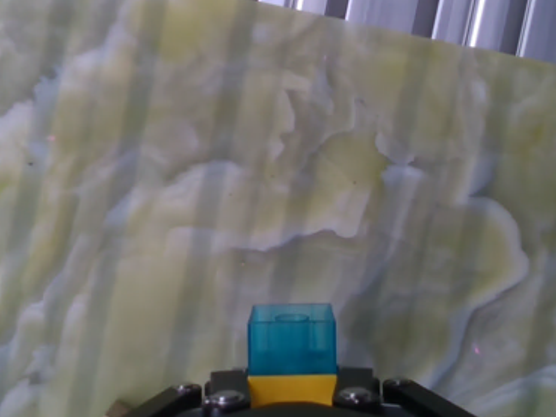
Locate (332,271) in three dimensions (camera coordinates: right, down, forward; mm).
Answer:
(25, 29, 307)

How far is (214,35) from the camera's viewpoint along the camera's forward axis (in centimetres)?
30.2

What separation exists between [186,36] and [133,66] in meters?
0.03

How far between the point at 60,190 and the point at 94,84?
50 mm

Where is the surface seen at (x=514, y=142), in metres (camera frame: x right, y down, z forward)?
(0.106, -0.030, 0.299)

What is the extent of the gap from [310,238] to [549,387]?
5.05 inches

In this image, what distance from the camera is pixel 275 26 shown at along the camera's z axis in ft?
0.99

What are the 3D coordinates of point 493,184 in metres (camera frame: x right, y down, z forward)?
(0.097, -0.011, 0.301)

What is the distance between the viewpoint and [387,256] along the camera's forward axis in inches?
12.02

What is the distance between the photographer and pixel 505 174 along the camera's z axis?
0.30m

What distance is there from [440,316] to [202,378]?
0.368 feet

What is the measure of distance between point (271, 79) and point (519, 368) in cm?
17.3

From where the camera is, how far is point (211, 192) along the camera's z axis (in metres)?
0.31

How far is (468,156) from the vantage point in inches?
11.84

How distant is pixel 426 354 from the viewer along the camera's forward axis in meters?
0.31

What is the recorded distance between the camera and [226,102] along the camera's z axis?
0.996 ft

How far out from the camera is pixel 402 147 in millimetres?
302

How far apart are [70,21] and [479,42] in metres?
0.18
